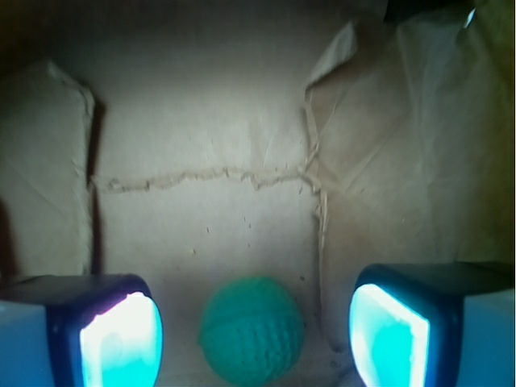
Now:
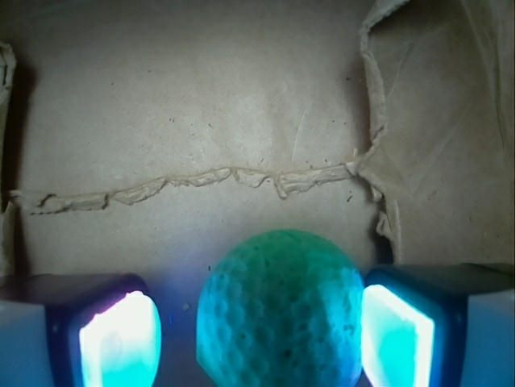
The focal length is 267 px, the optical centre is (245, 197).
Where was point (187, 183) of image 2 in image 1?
[196, 177]
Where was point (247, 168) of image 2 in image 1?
[234, 169]
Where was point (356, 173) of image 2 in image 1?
[302, 176]
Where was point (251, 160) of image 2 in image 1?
[237, 164]
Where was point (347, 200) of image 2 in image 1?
[299, 192]
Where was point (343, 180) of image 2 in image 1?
[297, 179]
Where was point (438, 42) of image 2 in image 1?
[370, 84]
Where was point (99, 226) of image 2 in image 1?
[142, 201]
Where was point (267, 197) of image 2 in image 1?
[246, 188]
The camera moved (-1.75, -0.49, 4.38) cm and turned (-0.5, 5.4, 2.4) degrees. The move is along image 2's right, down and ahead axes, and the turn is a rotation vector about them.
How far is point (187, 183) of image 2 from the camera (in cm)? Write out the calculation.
Same point in image 1: (196, 177)
Lens distortion: small
Without the rotation = (196, 177) rotated by (0.5, -5.4, -2.4) degrees = (169, 177)
Disparity in x = 169 − 187 = -18 px
Pixels from centre = 169 − 245 = -76 px
Depth = (focal length × move right − pixels from centre × move ahead) / disparity = (267 × (-1.75) − (-76) × 4.38) / (-18) = (-467.25 − (-332.88)) / (-18) = -134.37 / (-18) = 7.5 cm
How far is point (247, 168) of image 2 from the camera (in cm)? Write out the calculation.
Same point in image 1: (234, 169)
Lens distortion: small
Without the rotation = (234, 169) rotated by (0.5, -5.4, -2.4) degrees = (207, 167)
Disparity in x = 207 − 247 = -40 px
Pixels from centre = 207 − 245 = -38 px
Depth = (focal length × move right − pixels from centre × move ahead) / disparity = (267 × (-1.75) − (-38) × 4.38) / (-40) = (-467.25 − (-166.44)) / (-40) = -300.81 / (-40) = 7.5 cm
